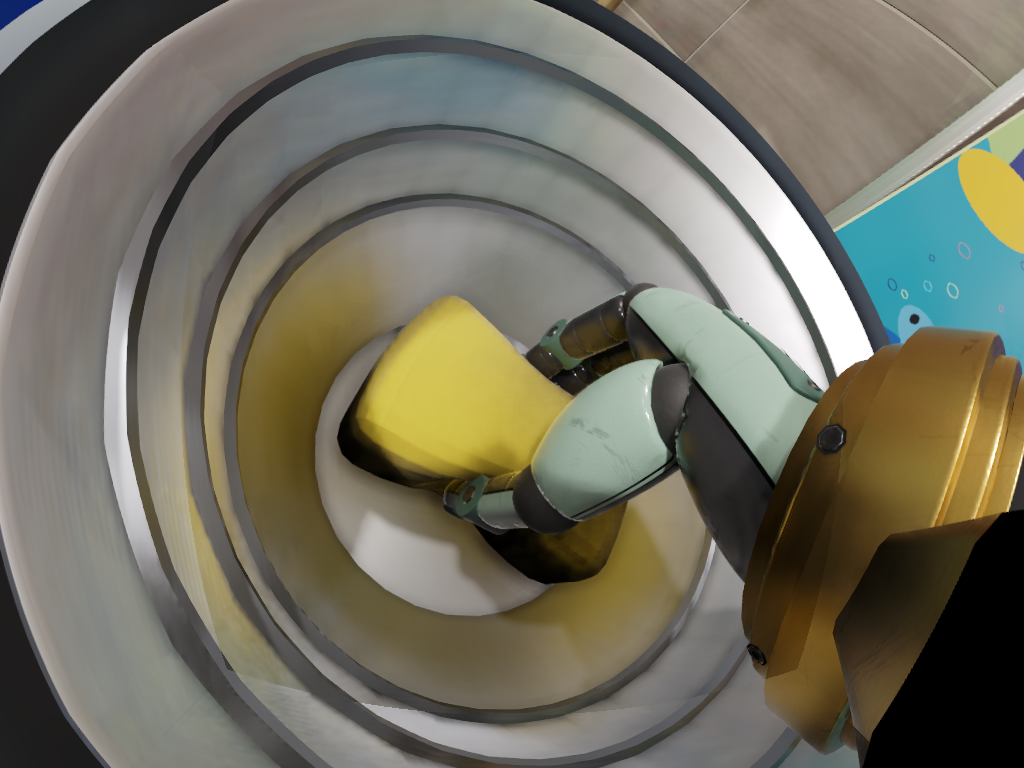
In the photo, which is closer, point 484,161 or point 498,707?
point 498,707

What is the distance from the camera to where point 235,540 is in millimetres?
65

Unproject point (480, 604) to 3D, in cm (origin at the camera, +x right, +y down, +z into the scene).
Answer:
(-1.2, 8.3, 14.4)

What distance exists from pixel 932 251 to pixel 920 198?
0.040 meters

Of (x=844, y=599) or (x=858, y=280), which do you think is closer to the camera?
(x=844, y=599)

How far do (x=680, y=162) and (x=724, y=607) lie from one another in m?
0.161

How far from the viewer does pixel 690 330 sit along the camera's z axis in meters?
0.081

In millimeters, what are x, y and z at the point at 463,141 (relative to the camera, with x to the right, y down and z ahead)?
(-16, -80, 124)

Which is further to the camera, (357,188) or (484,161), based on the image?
(484,161)

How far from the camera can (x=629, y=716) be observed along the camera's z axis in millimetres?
84

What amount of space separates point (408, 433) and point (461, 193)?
0.303 feet

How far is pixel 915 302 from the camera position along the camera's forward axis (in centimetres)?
17.1

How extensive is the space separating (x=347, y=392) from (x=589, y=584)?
4.83 inches

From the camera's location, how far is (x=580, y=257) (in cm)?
18.2

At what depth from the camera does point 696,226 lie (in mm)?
151

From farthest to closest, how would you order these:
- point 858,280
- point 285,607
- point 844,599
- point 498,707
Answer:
1. point 858,280
2. point 498,707
3. point 285,607
4. point 844,599

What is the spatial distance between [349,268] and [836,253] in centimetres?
18.4

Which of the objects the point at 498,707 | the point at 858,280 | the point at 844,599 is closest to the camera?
the point at 844,599

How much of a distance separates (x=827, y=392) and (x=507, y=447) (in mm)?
92

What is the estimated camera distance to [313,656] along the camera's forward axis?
0.065m

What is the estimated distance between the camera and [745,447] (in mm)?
56

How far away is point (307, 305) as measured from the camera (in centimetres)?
12.5

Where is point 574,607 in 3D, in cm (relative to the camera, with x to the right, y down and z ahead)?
(2.4, 8.7, 14.8)
